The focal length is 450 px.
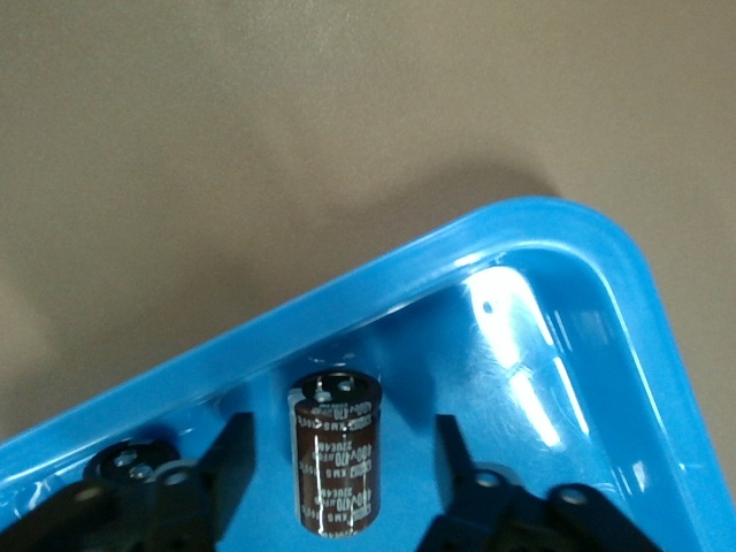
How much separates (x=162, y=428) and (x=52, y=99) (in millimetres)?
115

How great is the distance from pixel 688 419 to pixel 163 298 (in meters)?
0.169

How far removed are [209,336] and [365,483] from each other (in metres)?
0.072

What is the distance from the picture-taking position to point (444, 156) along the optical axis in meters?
0.142

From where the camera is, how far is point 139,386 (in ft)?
0.416

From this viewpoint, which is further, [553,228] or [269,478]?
[269,478]

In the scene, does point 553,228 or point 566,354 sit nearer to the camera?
point 553,228

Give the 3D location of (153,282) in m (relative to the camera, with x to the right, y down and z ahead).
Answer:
(-0.075, 0.000, 0.152)

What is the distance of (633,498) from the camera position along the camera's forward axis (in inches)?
6.49

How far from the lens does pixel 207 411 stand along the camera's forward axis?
0.527ft

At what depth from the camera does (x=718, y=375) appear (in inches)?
6.33

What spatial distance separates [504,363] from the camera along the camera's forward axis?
0.512 ft

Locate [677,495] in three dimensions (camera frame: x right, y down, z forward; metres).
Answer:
(0.095, 0.067, 0.138)

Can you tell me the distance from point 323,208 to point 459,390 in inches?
3.12

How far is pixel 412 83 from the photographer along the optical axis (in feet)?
0.448

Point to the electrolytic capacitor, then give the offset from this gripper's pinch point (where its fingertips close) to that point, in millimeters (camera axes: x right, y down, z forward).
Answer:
[337, 467], offset (0, -7, -33)

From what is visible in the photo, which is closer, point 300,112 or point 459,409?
point 300,112

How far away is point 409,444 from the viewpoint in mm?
164
